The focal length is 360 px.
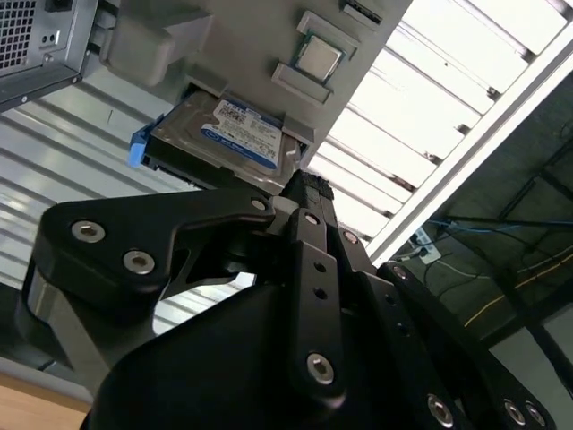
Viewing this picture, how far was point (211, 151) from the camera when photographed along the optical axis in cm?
22.9

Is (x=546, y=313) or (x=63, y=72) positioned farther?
(x=546, y=313)

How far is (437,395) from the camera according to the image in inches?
2.69

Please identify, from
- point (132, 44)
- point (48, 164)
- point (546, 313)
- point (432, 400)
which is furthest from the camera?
point (546, 313)

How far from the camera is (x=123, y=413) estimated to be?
0.163 feet

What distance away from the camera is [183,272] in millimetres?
96

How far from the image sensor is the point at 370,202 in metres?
0.409

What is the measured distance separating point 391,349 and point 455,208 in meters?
1.422

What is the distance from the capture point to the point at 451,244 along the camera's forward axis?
141.0cm

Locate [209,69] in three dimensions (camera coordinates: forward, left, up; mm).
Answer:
(329, 70, 134)

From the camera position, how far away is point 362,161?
38.1 cm

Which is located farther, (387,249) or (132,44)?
(387,249)

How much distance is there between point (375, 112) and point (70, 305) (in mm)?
334

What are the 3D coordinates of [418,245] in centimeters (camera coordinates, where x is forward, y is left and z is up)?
(142.1, -53.6, -12.7)

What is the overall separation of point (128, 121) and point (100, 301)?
1.130 ft

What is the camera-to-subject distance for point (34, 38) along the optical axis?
27.2cm

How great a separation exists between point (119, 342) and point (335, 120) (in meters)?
0.318

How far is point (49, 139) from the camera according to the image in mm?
382

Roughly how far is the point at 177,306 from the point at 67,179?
22.5cm

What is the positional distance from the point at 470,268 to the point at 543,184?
42.8cm

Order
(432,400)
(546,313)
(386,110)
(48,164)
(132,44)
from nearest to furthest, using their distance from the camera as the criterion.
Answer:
(432,400), (132,44), (386,110), (48,164), (546,313)

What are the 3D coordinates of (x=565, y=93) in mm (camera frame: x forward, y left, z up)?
(1114, -890, 380)
